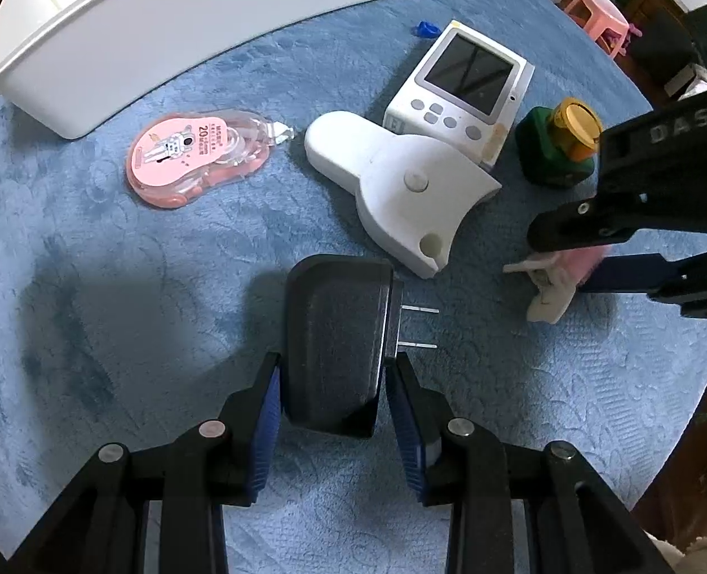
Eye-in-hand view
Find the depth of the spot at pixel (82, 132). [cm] 13.6 centimetres
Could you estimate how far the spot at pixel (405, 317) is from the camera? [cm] 14.1 centimetres
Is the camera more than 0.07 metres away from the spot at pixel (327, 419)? yes
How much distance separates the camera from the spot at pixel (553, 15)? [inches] 7.5 inches
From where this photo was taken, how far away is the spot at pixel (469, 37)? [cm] 14.4 centimetres
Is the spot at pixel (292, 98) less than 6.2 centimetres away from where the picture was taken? no
